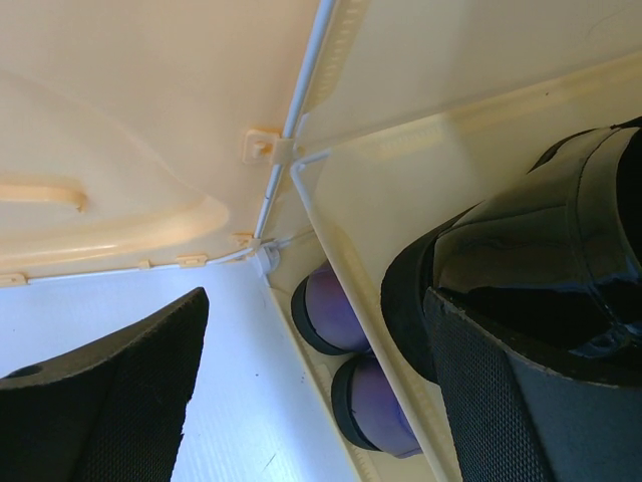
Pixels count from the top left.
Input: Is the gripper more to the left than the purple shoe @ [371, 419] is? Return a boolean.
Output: True
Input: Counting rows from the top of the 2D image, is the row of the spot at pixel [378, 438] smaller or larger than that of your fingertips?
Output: Larger
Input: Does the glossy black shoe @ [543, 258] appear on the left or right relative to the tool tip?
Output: right
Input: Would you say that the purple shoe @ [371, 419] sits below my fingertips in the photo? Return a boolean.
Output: True
